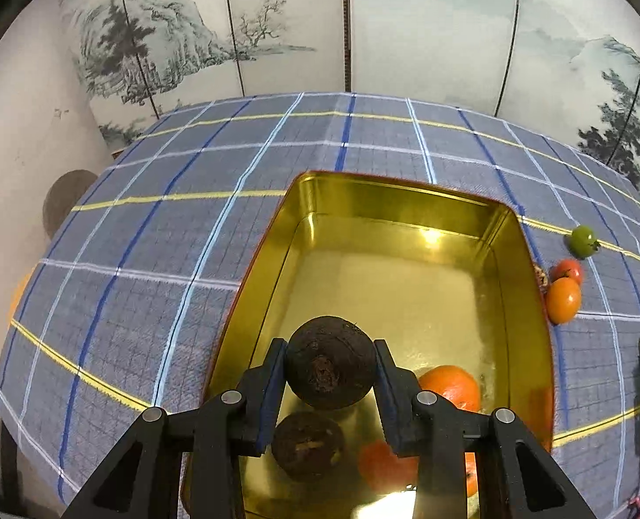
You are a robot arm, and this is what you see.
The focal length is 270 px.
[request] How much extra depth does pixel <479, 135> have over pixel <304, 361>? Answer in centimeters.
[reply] 25.2 cm
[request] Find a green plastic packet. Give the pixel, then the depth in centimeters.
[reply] I can't find the green plastic packet in this picture.
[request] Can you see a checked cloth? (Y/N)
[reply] Y
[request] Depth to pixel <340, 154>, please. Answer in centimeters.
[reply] 30.9 cm
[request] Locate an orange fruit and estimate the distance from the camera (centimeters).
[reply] <452, 387>, 11.4 cm
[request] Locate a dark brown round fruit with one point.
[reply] <332, 361>
